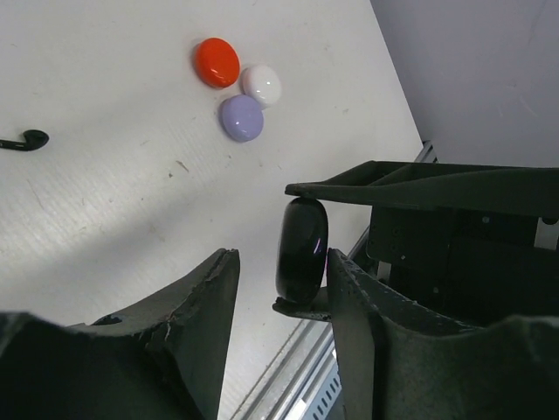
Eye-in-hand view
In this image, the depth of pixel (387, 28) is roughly 63.5 centimetres.
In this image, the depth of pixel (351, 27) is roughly 54.5 centimetres.
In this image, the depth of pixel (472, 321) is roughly 17.6 centimetres.
